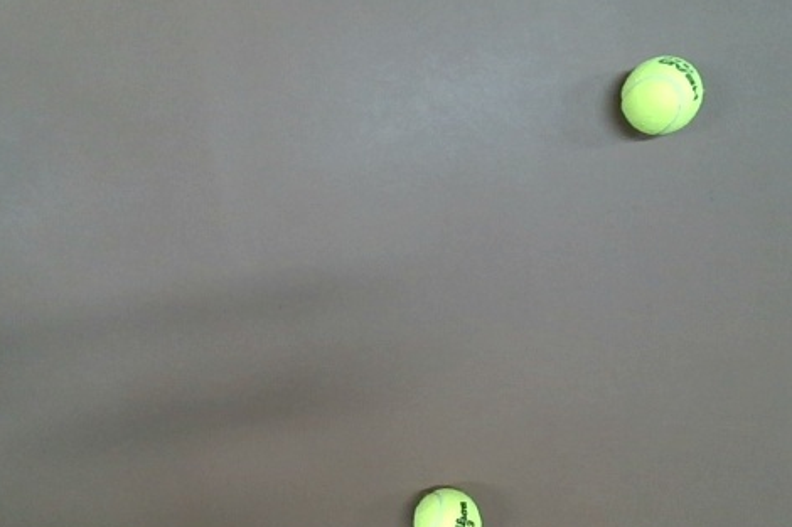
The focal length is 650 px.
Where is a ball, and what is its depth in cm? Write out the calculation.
Position in the image: (663, 88)
Edges: (635, 68), (688, 120)
Apparent size = √((688 - 635)² + (120 - 68)²) = 74 px
Real size ≈ 6.5 cm
Distance from the camera = focal length × real size / apparent size = 650 × 6.5 / 74 = 57.1 cm
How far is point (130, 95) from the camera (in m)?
0.606
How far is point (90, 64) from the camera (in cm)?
60.0
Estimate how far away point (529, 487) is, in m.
0.692
